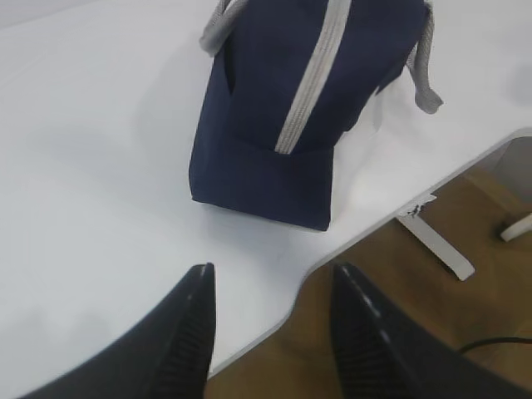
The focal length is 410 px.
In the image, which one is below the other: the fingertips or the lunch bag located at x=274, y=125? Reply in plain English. In the image, the fingertips are below the lunch bag located at x=274, y=125.
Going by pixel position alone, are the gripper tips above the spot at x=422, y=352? Yes.
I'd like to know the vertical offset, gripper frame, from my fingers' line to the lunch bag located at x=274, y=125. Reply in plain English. Shift 0.8 cm up to line up.
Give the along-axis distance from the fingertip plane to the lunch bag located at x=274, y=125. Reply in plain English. About 20.5 cm.
